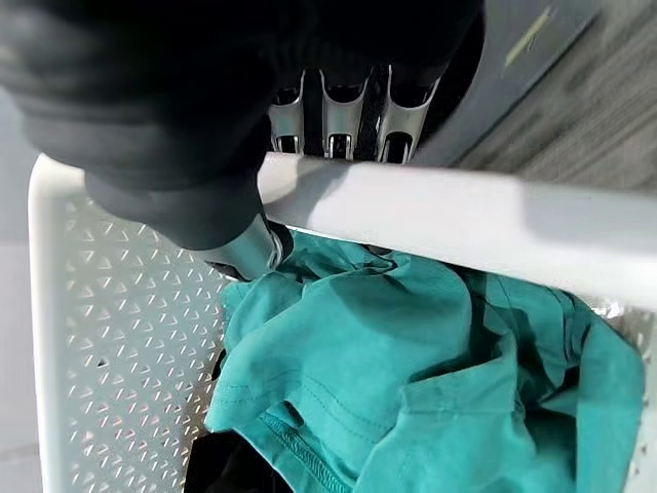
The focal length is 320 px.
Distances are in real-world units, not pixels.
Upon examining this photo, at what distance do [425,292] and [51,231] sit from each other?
16.3 cm

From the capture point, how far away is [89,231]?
152 mm

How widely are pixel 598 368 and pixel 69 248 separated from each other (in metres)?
0.23

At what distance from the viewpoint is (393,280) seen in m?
0.14

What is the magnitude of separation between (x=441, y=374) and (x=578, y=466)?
0.195ft

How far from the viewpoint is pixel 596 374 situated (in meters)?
0.12

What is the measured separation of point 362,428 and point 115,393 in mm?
149

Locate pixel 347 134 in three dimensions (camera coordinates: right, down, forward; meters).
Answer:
(0.013, -0.049, 0.126)

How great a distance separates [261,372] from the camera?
0.15 m

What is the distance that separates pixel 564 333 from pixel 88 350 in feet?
0.74

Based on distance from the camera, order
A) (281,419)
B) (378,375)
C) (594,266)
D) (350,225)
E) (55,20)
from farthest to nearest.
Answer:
(281,419) > (378,375) > (350,225) > (594,266) > (55,20)

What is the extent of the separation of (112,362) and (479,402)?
186mm

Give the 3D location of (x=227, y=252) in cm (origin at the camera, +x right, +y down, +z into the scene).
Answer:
(-2.5, -0.2, 9.0)

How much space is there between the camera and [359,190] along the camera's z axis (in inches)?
3.59

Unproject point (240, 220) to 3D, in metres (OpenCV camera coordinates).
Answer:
(-0.019, -0.010, 0.082)

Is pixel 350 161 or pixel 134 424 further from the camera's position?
pixel 134 424

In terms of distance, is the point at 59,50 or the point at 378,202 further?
the point at 378,202

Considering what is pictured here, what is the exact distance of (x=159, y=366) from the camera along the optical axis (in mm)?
211

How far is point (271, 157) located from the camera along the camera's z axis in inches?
4.19

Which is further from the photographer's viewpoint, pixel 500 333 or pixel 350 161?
pixel 500 333

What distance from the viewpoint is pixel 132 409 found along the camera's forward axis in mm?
204

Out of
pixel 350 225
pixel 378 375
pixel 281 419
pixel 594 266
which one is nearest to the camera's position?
pixel 594 266

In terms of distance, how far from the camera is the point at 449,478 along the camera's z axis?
0.12 meters
